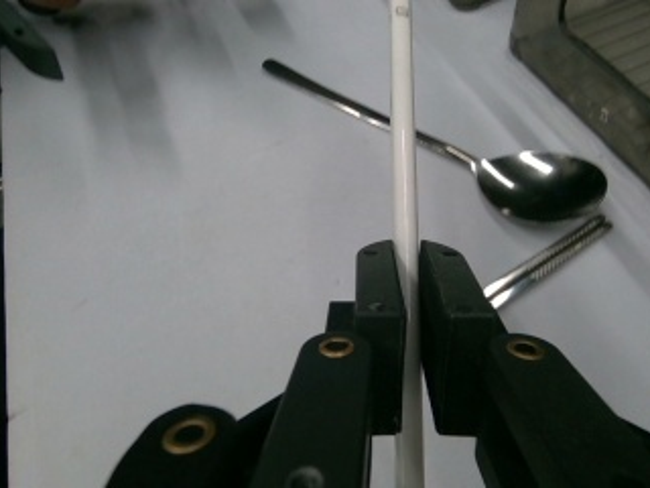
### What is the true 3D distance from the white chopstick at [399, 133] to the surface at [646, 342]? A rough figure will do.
The white chopstick at [399, 133] and the surface at [646, 342] are 0.11 metres apart.

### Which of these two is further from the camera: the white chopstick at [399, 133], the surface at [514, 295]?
Of the white chopstick at [399, 133] and the surface at [514, 295], the more distant from the viewpoint is the surface at [514, 295].

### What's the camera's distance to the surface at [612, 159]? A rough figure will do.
The surface at [612, 159] lies at roughly 0.18 metres from the camera.

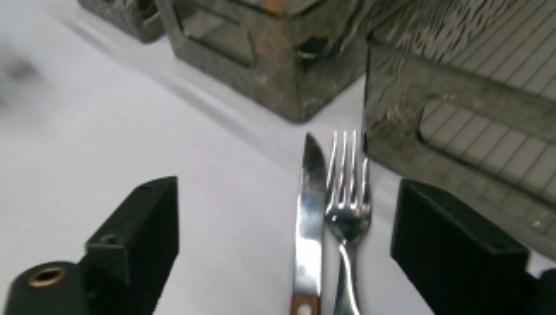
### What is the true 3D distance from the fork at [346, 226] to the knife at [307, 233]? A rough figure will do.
The fork at [346, 226] and the knife at [307, 233] are 0.02 metres apart.

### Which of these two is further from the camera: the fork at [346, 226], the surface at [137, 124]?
Of the fork at [346, 226] and the surface at [137, 124], the more distant from the viewpoint is the surface at [137, 124].

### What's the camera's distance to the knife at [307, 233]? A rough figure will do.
The knife at [307, 233] lies at roughly 0.19 metres from the camera.

